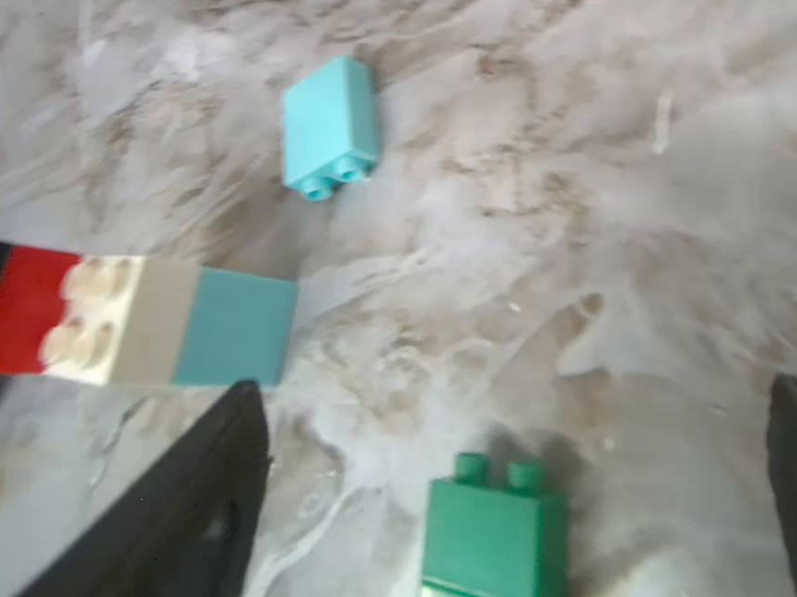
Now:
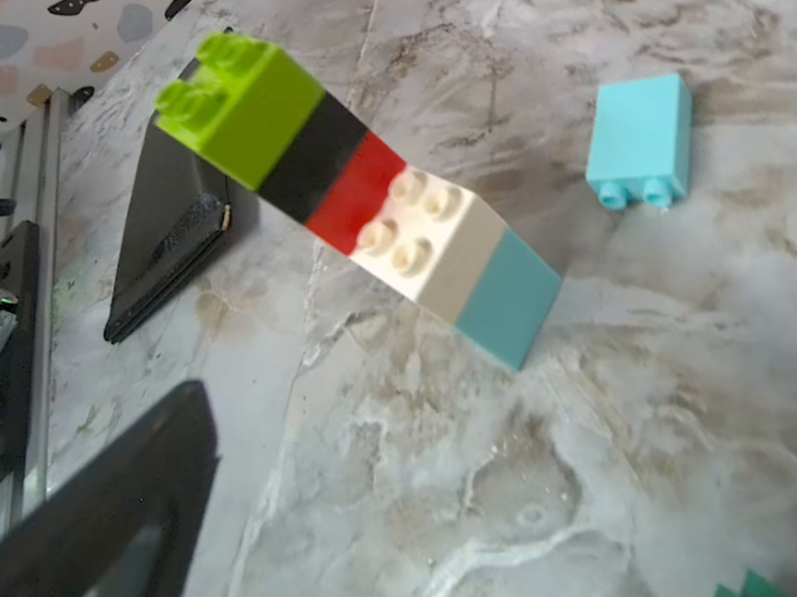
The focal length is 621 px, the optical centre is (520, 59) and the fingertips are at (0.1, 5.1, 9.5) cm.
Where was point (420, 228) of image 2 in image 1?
[101, 314]
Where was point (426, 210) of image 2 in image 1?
[101, 294]
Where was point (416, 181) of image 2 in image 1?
[89, 270]
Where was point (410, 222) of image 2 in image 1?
[92, 312]
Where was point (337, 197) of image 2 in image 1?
out of view
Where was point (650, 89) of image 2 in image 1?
[322, 78]
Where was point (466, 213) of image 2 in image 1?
[140, 279]
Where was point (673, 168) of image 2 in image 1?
[353, 142]
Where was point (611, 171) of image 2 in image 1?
[305, 168]
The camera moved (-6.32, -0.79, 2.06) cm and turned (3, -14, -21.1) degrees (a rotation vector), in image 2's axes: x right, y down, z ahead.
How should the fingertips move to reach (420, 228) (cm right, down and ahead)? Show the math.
In image 1: (101, 314)
Lens distortion: small
Without the rotation = (101, 314) rotated by (-3, 14, 21.1) degrees = (228, 191)
Parallax in x = 228 − 420 = -192 px
Pixels from centre = 228 − 520 = -292 px
Depth = (focal length × move right − pixels from centre × move ahead) / parallax = (621 × (-6.32) − (-292) × 2.06) / (-192) = (-3924.72 − (-601.52)) / (-192) = -3323.2 / (-192) = 17.3 cm
Right of the camera ≈ -2.8 cm
Down from the camera ≈ 4.4 cm
From the fingertips = (right, down, depth) − fingertips = (-2.8, 4.4, 17.3) − (0.1, 5.1, 9.5) = (-2.9, -0.7, 7.8) cm
Between the fingers? no
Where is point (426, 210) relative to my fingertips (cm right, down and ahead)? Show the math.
In image 1: (101, 294)
Lens distortion: small
Without the rotation = (101, 294) rotated by (-3, 14, 21.1) degrees = (235, 175)
Parallax in x = 235 − 426 = -191 px
Pixels from centre = 235 − 520 = -285 px
Depth = (focal length × move right − pixels from centre × move ahead) / parallax = (621 × (-6.32) − (-285) × 2.06) / (-191) = (-3924.72 − (-587.1)) / (-191) = -3337.62 / (-191) = 17.5 cm
Right of the camera ≈ -2.6 cm
Down from the camera ≈ 3.9 cm
From the fingertips = (right, down, depth) − fingertips = (-2.6, 3.9, 17.5) − (0.1, 5.1, 9.5) = (-2.7, -1.2, 8.0) cm
Between the fingers? no
